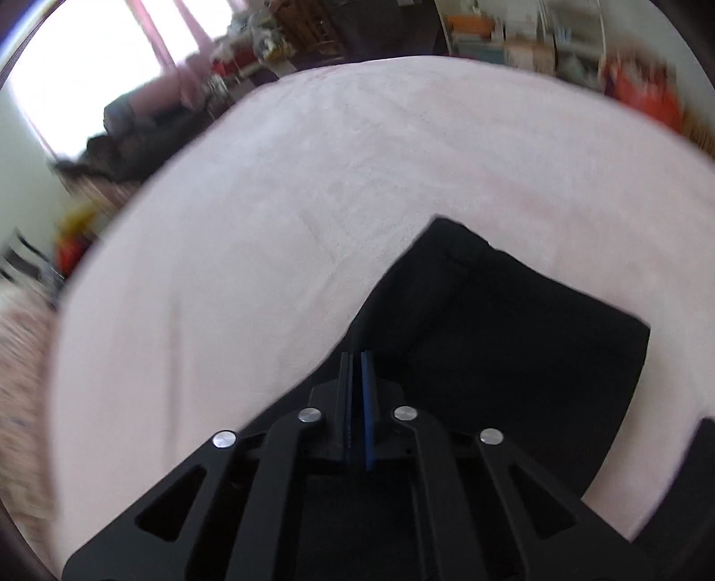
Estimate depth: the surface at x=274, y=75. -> 126.3 centimeters
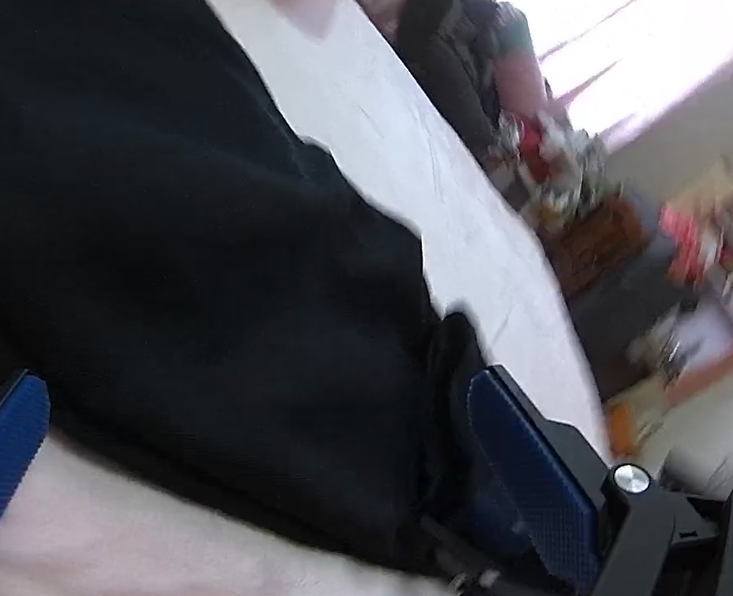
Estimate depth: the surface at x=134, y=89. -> 17.1 centimeters
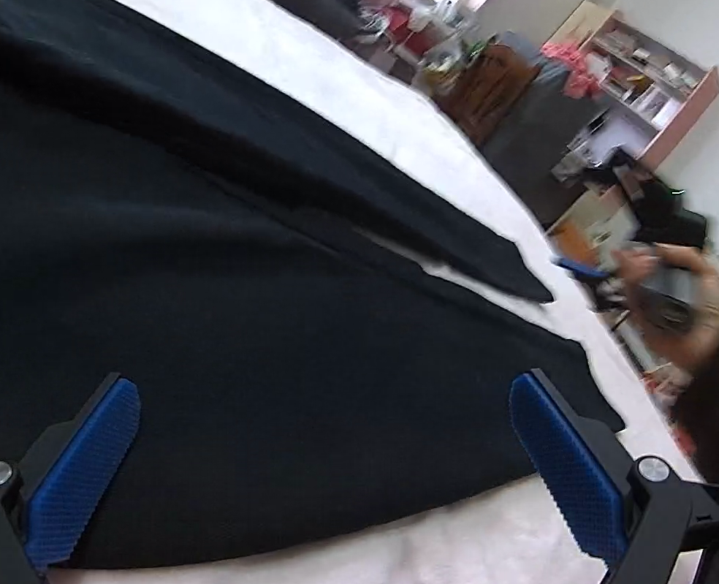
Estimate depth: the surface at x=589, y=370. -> 51.5 centimeters
